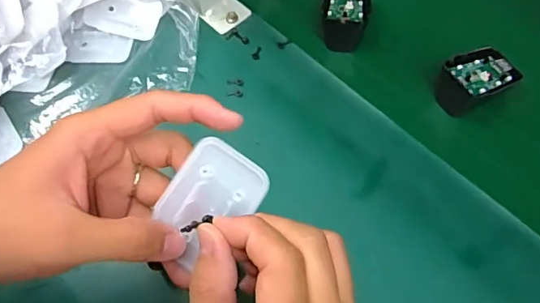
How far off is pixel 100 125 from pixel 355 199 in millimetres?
206

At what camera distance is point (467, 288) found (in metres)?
0.342

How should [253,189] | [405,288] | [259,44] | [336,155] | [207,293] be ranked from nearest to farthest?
[207,293], [253,189], [405,288], [336,155], [259,44]

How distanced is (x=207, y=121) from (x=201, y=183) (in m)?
0.031

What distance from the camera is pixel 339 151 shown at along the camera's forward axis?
0.390 meters

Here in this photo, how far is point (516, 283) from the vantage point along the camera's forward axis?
1.111 ft

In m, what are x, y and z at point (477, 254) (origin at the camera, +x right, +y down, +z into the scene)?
(0.151, 0.075, 0.348)

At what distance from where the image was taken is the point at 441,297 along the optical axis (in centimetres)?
34.0

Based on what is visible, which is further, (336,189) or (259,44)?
(259,44)

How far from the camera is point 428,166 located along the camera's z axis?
1.233 ft

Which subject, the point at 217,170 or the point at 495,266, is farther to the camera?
the point at 495,266

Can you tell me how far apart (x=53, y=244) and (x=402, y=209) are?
0.248 metres

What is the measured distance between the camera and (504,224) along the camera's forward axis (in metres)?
0.355

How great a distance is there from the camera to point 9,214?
21.4 cm

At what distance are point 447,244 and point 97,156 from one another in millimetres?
253

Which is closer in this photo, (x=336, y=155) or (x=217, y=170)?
(x=217, y=170)

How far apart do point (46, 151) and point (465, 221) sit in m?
0.289

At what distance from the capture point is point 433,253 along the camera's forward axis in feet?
1.152

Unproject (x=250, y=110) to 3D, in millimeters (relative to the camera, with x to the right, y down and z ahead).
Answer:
(-17, -35, 414)

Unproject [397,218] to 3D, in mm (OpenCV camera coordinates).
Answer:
(97, 51, 361)

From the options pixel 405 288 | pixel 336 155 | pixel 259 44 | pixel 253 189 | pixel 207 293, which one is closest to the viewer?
pixel 207 293

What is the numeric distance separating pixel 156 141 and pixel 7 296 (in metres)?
0.194

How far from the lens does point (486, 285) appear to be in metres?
0.341
